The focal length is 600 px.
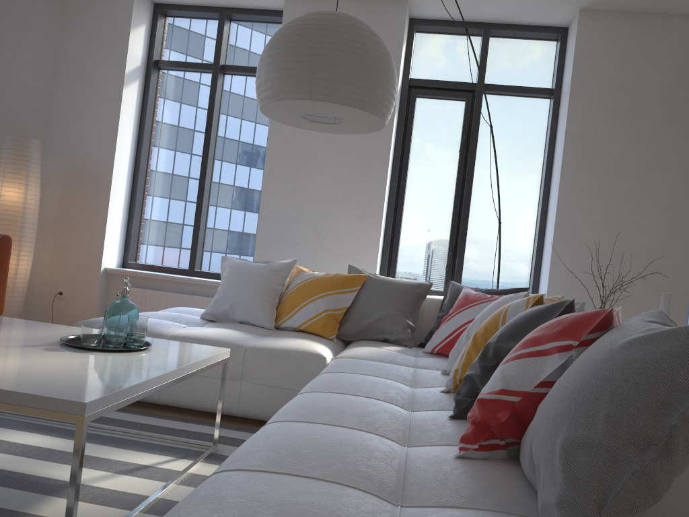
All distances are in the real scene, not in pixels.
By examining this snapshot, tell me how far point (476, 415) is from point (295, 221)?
3.47 metres

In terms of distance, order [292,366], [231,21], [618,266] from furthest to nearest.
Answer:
[231,21], [618,266], [292,366]

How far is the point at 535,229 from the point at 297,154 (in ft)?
6.78

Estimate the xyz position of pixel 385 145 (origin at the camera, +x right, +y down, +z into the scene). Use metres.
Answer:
(0.32, -0.89, 4.71)

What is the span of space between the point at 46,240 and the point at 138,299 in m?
0.96

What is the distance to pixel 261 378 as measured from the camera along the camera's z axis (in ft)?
9.52

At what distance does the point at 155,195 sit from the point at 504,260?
10.4ft

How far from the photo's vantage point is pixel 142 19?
5207mm

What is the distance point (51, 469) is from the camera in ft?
6.96

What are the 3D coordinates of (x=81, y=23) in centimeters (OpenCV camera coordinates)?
(-225, -201, 509)

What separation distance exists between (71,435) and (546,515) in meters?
2.11

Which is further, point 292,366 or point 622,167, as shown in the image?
point 622,167

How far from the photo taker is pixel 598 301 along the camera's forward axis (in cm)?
446

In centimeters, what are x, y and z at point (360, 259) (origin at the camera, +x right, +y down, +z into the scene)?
(13, 1, 471)

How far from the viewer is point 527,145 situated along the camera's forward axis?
5.01 meters

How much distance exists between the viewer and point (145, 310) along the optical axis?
16.3ft

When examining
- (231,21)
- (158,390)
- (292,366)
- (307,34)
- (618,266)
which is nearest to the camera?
(158,390)

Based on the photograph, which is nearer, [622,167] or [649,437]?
[649,437]

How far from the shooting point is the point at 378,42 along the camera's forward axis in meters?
2.37

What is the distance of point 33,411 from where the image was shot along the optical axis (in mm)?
1487

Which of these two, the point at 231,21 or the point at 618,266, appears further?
the point at 231,21

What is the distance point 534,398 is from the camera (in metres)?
1.38

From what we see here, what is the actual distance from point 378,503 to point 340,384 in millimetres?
1010
